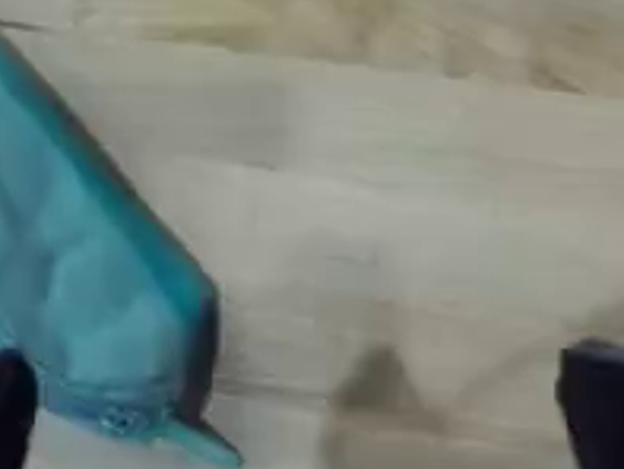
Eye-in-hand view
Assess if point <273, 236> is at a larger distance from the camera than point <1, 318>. yep
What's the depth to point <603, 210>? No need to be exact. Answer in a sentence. It's about 44 centimetres away.
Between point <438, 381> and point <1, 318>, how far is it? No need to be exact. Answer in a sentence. I'd say 16 centimetres.
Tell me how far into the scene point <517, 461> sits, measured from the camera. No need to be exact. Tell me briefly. 43 centimetres.
